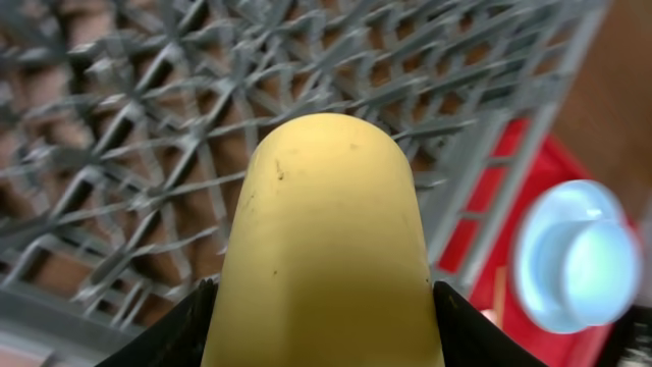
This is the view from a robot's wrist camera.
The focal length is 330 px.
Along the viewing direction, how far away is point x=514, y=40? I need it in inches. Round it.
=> It's 13 in away.
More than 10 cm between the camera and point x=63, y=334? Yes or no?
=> Yes.
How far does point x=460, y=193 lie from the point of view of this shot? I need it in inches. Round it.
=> The camera is 11 in from point x=460, y=193.
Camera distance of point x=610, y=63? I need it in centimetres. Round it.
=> Somewhere near 43 cm.
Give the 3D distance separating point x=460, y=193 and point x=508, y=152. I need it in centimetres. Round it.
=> Looks like 14 cm.
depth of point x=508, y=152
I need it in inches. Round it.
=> Roughly 15 in from the viewpoint.
